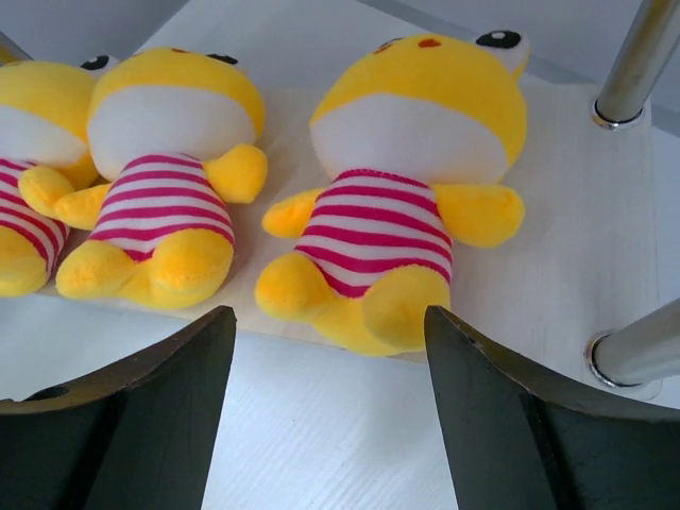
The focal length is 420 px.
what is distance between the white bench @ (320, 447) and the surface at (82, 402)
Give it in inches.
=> 10.0 inches.
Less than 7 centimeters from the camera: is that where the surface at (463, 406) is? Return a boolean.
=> False
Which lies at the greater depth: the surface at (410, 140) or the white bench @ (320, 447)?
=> The white bench @ (320, 447).
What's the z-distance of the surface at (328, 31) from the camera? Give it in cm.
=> 43.9 centimeters.
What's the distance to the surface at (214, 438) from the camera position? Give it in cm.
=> 12.2 centimeters.
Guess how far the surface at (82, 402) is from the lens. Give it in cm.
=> 6.5 centimeters.
